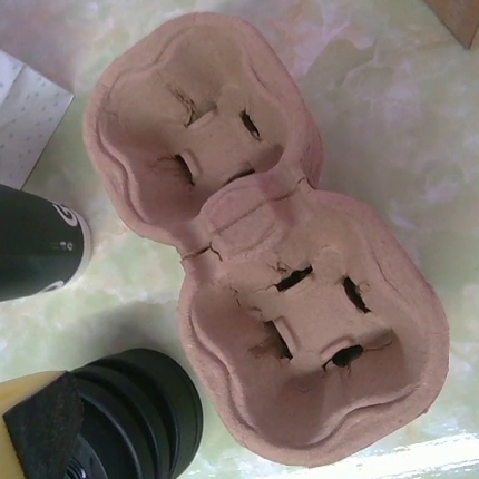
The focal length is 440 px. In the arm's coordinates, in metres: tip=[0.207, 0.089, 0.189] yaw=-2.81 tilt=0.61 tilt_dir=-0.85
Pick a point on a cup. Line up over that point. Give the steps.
Cup: at (1, 243)
Going straight down, the gripper lands at: (356, 320)
Offset right in the picture: about -0.176 m
Offset up in the picture: about 0.042 m
Picture right, in the arm's axes = (cos(yaw), sin(yaw)) = (cos(-2.81), sin(-2.81)) = (-0.946, -0.326)
Picture up, in the arm's axes = (-sin(yaw), cos(yaw)) = (0.326, -0.946)
Move = offset right * picture right + offset up * picture up = -0.176 * (-0.946, -0.326) + 0.042 * (0.326, -0.946) = (0.180, 0.018) m
Goal = tip + move = (0.207, 0.089) + (0.180, 0.018) = (0.387, 0.107) m
Length of the move = sqrt(0.180^2 + 0.018^2) = 0.181 m
Lined up already (within 0.02 m)? 0.181 >= 0.02, so no
